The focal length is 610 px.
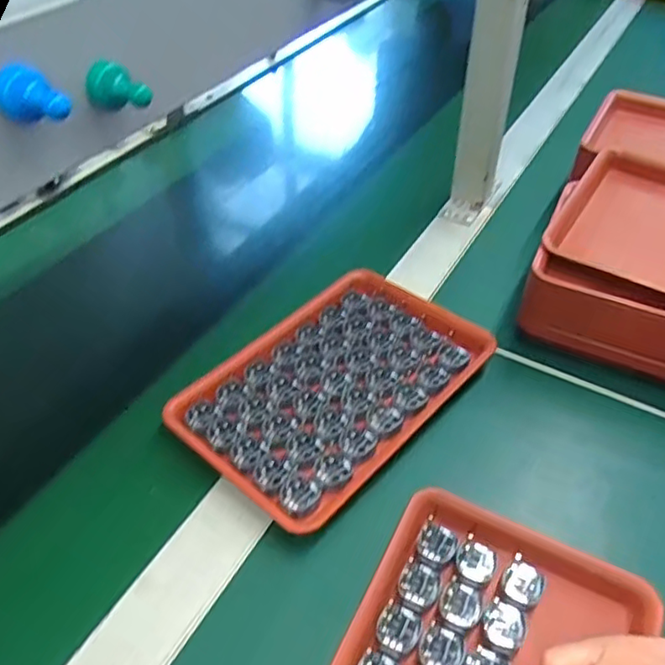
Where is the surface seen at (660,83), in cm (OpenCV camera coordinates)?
(54.9, -41.7, 102.0)

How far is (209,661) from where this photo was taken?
0.456 m

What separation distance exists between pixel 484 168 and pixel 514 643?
1.503 ft

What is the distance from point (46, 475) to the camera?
0.979m

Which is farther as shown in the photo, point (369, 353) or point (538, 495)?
point (369, 353)

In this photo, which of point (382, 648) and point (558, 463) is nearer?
point (382, 648)

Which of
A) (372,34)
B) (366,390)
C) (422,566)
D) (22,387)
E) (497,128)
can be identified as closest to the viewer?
(422,566)

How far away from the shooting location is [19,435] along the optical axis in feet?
3.126

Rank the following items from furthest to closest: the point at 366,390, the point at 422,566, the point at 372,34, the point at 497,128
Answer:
the point at 372,34 → the point at 497,128 → the point at 366,390 → the point at 422,566

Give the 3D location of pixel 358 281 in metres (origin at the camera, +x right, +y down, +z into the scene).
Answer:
(0.025, -0.048, 0.575)

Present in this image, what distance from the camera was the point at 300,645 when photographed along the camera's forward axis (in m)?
0.469

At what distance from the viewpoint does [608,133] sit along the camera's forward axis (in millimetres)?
700

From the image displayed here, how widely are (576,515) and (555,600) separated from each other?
0.212ft

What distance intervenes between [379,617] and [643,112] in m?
0.622

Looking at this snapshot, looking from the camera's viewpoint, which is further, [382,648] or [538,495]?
[538,495]

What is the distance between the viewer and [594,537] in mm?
416

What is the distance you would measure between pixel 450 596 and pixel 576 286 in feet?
0.824

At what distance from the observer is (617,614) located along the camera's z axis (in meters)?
0.371

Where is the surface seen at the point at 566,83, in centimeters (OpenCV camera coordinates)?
(34.7, -36.9, 90.4)

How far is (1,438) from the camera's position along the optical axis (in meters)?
0.937

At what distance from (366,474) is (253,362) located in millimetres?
138

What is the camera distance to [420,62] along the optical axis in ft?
4.829

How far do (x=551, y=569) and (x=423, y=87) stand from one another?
1.405 meters
